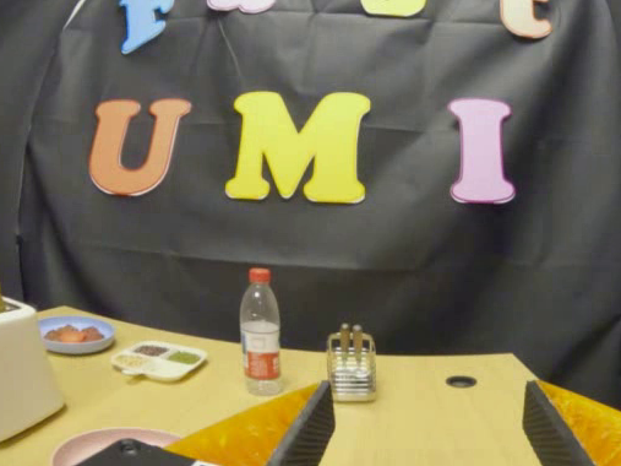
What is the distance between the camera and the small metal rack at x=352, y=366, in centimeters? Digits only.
57.9
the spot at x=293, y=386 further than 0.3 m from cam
Yes.
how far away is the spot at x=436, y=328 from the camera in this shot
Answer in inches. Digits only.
37.0
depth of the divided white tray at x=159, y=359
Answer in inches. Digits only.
26.6
